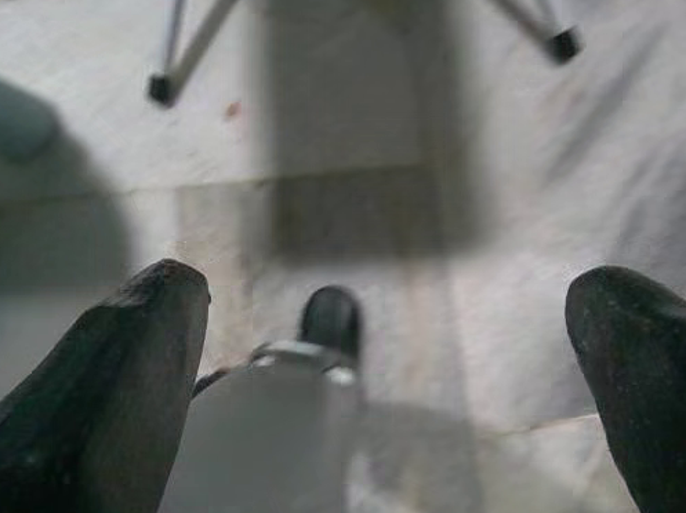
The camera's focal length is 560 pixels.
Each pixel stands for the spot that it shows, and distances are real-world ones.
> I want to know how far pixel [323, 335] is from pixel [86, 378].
Straight-line distance, pixel [323, 335] to pixel [86, 378]: 0.546 metres.
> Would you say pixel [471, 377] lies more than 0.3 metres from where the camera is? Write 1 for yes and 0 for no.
1
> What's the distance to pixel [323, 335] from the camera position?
The z-distance from the camera to pixel [323, 335] is 0.604 metres.
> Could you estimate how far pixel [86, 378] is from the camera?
The range from the camera to pixel [86, 378] is 0.063 metres.
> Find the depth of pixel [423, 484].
The camera's distance to pixel [423, 484] comes out to 0.613 metres.
